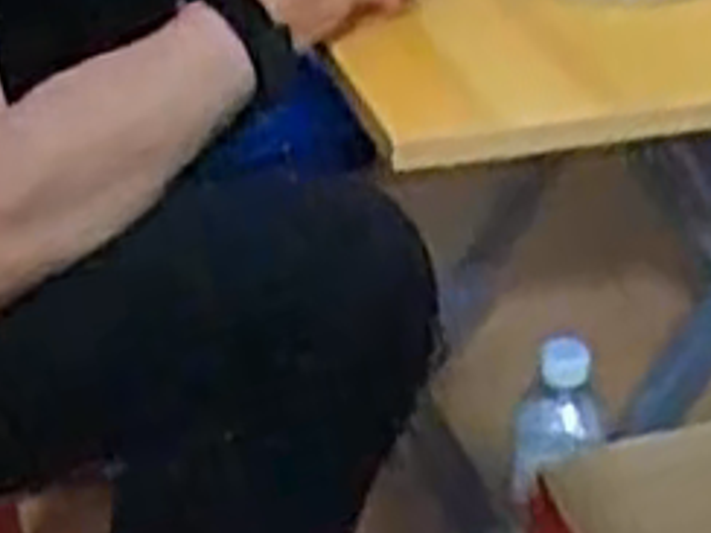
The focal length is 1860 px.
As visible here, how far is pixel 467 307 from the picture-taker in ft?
5.14

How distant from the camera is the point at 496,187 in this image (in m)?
1.45

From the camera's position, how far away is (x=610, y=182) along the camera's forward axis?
148.8 cm

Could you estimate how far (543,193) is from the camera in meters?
1.48

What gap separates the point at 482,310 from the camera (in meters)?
1.57

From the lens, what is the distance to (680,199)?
152.1cm

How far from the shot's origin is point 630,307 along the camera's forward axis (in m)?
1.60

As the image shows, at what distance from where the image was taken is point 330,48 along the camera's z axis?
944 millimetres

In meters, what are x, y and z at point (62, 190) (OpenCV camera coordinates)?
(-0.128, -0.033, 0.808)

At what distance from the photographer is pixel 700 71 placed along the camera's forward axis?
1.06 meters
